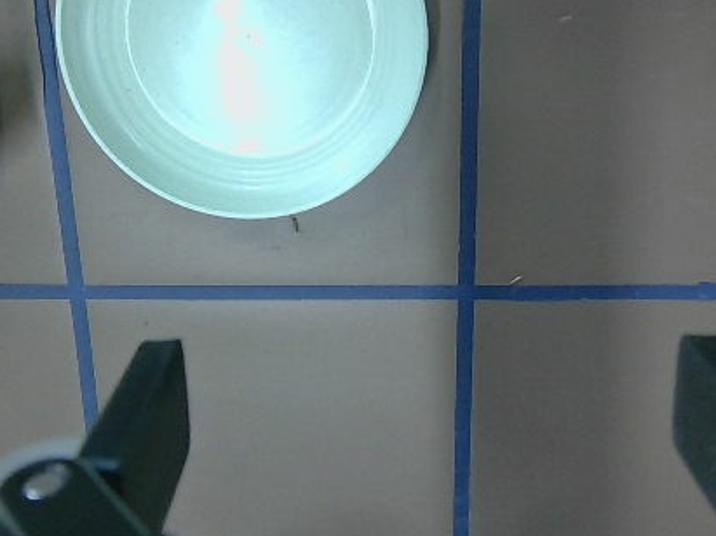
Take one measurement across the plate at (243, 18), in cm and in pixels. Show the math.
Physical size ≈ 19.5 cm
Edges: (56, 30), (425, 30)
Apparent size = 425 − 56 = 369 px
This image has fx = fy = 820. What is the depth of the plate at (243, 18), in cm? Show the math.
Distance = focal length × physical size ÷ apparent size = 820 × 19.5 ÷ 369 = 43.3 cm
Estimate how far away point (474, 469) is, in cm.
52.4
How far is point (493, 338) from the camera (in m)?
0.498
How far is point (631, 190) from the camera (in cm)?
46.8
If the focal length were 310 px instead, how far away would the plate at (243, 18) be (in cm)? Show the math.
Distance = focal length × physical size ÷ apparent size = 310 × 19.5 ÷ 369 = 16.4 cm
